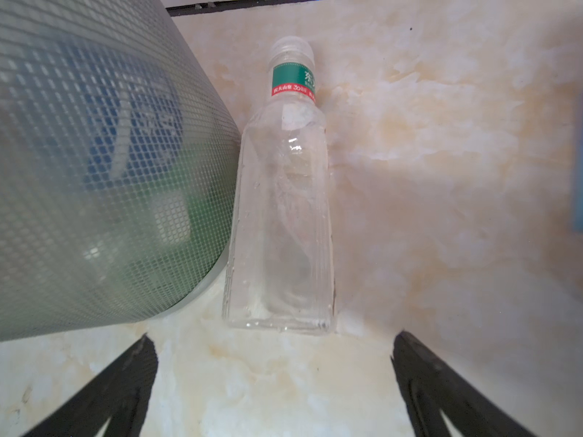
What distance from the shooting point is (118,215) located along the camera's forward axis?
106 mm

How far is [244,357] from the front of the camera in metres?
0.179

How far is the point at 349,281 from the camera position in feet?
0.572

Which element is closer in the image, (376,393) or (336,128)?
(376,393)

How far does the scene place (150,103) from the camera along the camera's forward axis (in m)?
0.104

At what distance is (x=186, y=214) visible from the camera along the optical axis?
14.4cm

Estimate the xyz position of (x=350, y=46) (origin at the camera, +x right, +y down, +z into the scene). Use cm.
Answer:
(5.6, -15.6, 23.4)

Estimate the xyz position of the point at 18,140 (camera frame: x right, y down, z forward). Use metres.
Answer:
(-0.082, -0.022, 0.066)

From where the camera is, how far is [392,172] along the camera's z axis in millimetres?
188

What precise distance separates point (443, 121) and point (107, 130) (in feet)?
0.697

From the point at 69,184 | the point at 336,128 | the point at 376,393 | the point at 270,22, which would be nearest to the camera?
the point at 69,184

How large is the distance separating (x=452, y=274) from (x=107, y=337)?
27.9 centimetres

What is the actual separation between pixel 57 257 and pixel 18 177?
0.036 m

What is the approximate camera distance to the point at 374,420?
5.90 inches

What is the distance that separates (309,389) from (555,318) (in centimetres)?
13.9

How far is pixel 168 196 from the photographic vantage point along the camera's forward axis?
0.416 ft

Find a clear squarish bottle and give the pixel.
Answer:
(282,212)

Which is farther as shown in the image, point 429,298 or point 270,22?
point 270,22
